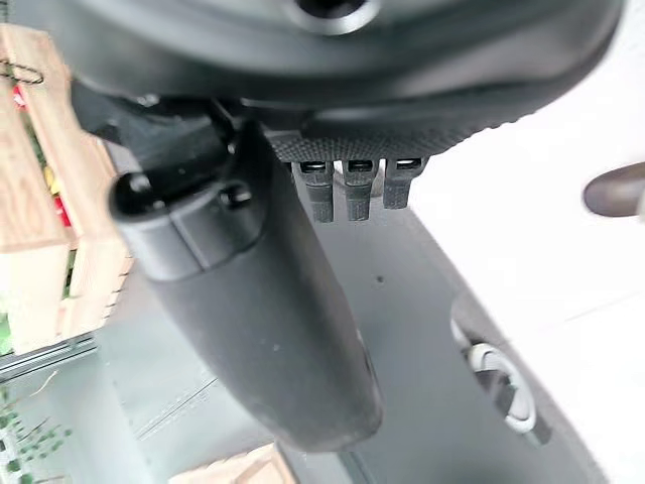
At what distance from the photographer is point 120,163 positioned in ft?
1.536

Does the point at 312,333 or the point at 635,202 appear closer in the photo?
the point at 312,333

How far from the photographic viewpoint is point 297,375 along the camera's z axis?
0.267ft

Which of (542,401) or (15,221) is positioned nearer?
(15,221)

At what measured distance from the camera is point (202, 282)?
0.200ft

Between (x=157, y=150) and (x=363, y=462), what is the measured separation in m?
0.356

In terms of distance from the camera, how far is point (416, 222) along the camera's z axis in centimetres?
61.4

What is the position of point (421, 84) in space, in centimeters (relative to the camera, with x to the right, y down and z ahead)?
(1.6, -2.7, 4.9)

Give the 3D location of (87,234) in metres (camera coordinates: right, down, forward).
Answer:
(-0.324, -0.022, 0.420)

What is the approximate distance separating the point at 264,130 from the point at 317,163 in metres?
0.053

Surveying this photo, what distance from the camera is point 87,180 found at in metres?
0.448

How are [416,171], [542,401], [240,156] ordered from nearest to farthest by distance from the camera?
1. [240,156]
2. [416,171]
3. [542,401]

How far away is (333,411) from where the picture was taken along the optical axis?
9.5 cm

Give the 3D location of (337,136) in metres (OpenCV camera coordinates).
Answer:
(0.004, -0.025, 0.067)

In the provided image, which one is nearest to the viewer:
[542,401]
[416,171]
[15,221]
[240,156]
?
[240,156]

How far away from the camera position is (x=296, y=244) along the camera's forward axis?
0.069 m

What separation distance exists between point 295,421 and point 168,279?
61 mm

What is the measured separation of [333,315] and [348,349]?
15 millimetres

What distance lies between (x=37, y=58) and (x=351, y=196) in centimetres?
66.5

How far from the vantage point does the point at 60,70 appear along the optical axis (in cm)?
50.3

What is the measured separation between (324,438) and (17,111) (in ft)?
2.021

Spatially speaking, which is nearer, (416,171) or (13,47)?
(416,171)

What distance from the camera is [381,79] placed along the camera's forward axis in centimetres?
4.8
